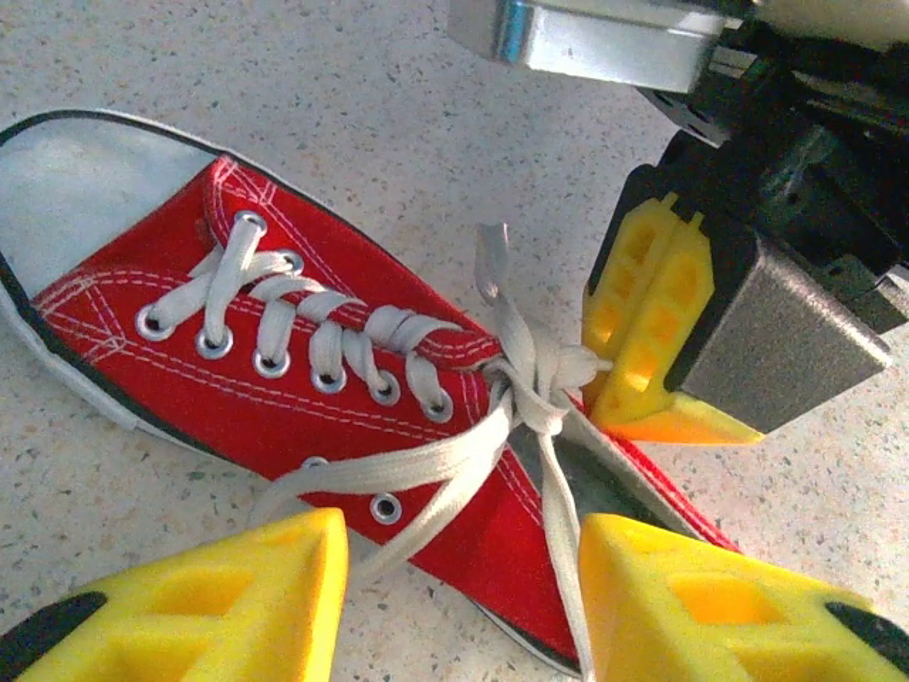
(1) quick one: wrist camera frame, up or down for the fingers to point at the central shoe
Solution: up
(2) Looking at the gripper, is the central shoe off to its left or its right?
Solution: left
